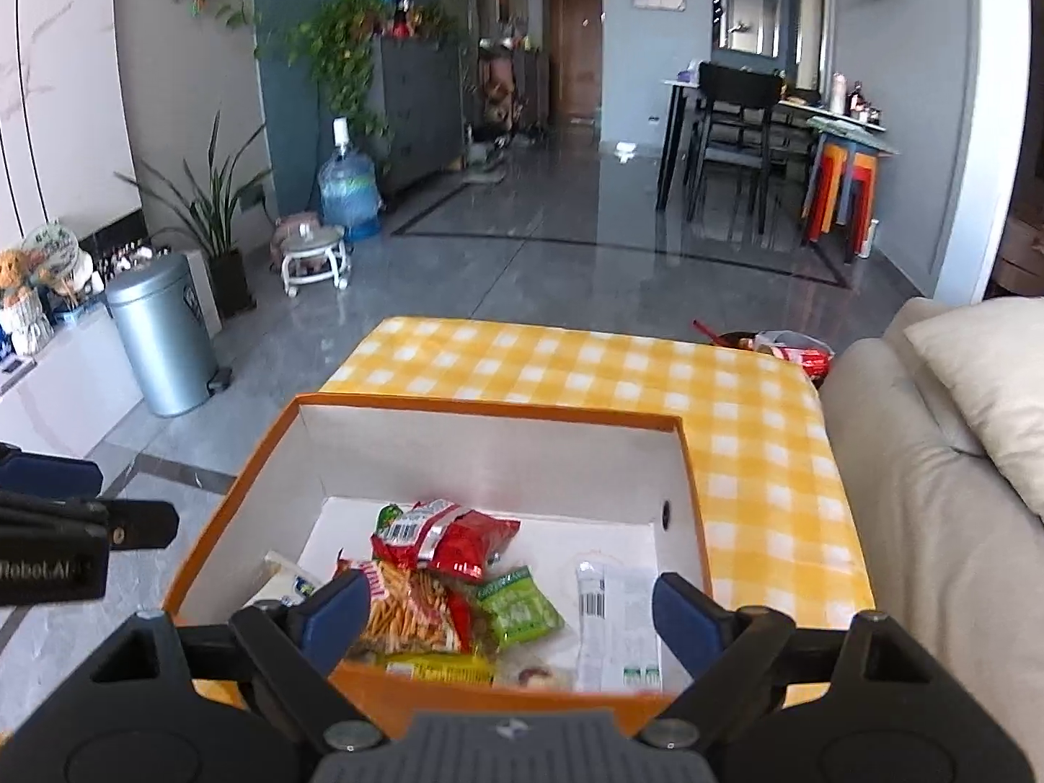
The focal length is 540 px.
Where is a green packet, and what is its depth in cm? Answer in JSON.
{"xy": [519, 611], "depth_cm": 34.9}
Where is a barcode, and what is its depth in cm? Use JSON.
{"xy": [591, 601], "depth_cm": 38.4}
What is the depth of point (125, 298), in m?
1.041
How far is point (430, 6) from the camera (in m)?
2.614
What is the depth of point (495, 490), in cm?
43.5
